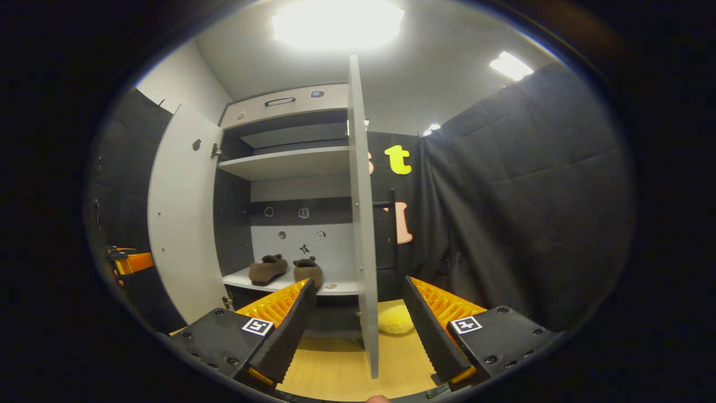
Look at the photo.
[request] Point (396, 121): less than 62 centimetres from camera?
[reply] no
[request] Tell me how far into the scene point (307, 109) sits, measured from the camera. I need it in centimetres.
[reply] That's 49.2 centimetres.
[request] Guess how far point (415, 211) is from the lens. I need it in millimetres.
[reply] Approximately 1275 millimetres.
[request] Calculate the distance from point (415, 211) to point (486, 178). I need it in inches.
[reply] approx 23.7 inches
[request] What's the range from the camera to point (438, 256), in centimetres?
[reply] I'd say 112.0 centimetres.
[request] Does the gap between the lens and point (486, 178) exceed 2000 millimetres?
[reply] no
